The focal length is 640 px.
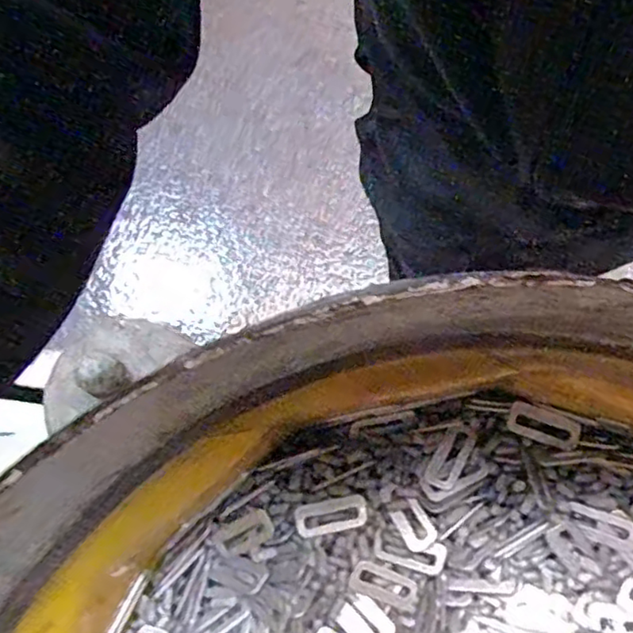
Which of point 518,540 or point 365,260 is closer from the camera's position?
point 518,540

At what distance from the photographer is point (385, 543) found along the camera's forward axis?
0.54 meters

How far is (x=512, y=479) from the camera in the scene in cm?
54.7

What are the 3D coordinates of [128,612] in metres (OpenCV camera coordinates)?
(-0.152, 0.241, 0.535)

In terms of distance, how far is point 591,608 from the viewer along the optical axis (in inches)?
20.34

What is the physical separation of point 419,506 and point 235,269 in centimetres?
116.1

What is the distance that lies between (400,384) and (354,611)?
0.725 feet

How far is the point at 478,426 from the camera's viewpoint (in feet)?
1.80

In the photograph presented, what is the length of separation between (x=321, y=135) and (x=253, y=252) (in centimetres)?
36.7

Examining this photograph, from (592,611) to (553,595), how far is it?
3.2 centimetres

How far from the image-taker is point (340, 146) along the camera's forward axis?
1670 millimetres

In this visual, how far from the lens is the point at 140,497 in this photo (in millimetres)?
411

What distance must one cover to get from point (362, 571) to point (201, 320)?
3.649 ft

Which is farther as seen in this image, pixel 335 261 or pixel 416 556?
pixel 335 261

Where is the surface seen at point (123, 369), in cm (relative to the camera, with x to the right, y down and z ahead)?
(-11.5, 3.1, 38.9)

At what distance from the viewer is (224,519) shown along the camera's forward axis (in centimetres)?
55.2

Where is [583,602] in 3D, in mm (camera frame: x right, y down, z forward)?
(220, 235, 520)

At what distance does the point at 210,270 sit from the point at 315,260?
262 millimetres

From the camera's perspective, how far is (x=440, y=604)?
0.54 meters

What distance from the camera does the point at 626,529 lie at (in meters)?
0.51
